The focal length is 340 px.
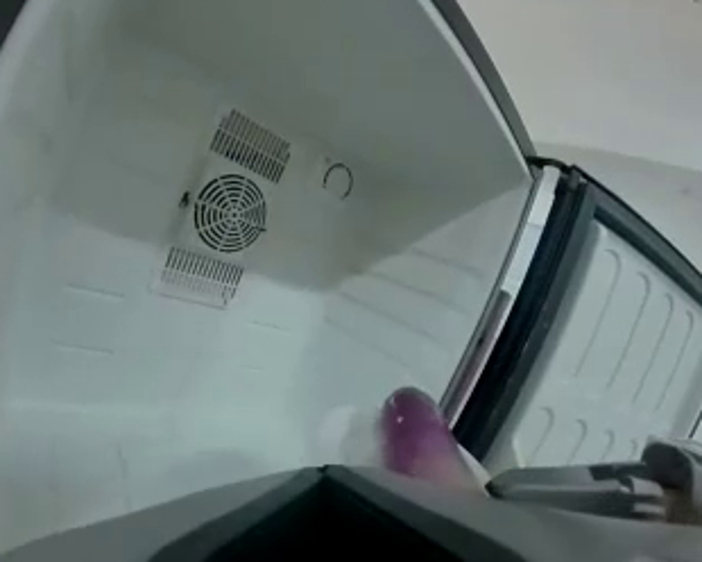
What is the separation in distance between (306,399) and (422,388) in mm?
180

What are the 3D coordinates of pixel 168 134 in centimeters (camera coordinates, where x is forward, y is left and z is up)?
(28.5, 16.8, 14.2)

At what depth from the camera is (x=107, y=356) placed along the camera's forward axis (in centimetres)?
29.8

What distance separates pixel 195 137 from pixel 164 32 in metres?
0.101

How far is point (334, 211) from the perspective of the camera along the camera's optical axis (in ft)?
1.477

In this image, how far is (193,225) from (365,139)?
0.210m

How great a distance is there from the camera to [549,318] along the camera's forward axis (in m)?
0.318

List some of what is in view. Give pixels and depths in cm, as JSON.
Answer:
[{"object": "fan vent", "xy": [229, 207], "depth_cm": 34.7}]

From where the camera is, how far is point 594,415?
35.7 cm

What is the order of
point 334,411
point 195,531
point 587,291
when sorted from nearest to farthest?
1. point 195,531
2. point 587,291
3. point 334,411

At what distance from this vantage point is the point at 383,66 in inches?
9.50

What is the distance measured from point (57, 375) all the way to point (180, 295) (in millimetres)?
155

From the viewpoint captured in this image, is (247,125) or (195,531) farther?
(247,125)

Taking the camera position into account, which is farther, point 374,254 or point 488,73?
point 374,254

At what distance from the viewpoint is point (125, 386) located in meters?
0.318

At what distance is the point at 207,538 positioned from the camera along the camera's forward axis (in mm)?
60

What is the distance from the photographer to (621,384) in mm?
360

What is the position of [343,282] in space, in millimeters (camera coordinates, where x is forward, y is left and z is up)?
(473, 11, -1)
